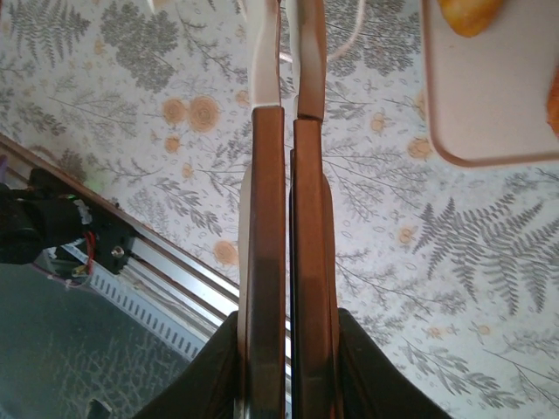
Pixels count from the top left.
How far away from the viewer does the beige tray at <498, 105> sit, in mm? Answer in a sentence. The beige tray at <498, 105> sits about 273 mm away.
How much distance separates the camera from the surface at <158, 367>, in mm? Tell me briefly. About 449 mm.
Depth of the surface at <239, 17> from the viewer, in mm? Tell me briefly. Roughly 350 mm.
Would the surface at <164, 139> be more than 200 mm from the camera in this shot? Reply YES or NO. YES
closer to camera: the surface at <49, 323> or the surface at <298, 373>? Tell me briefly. The surface at <298, 373>, I think.
